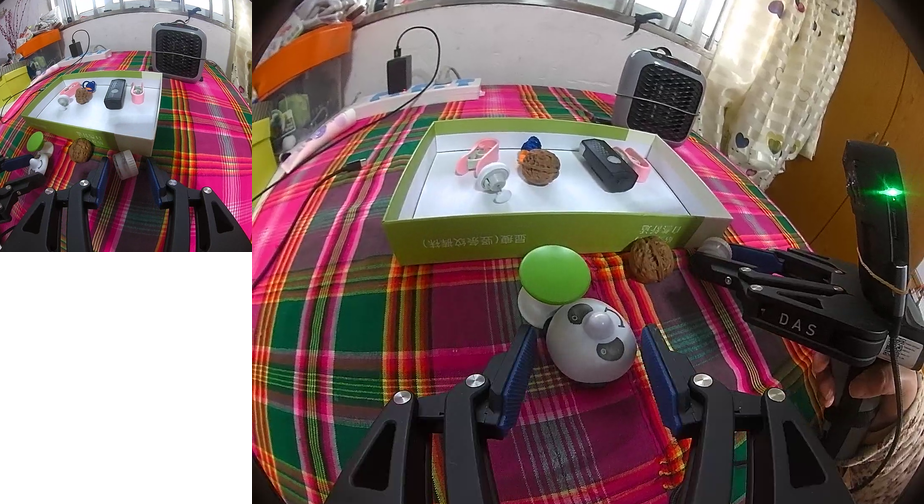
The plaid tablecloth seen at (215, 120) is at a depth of 15.6 centimetres.
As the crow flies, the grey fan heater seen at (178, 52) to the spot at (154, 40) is 5.6 centimetres.
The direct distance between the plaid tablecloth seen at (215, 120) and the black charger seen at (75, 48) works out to 53.4 centimetres.
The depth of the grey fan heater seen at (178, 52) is 18.6 centimetres.
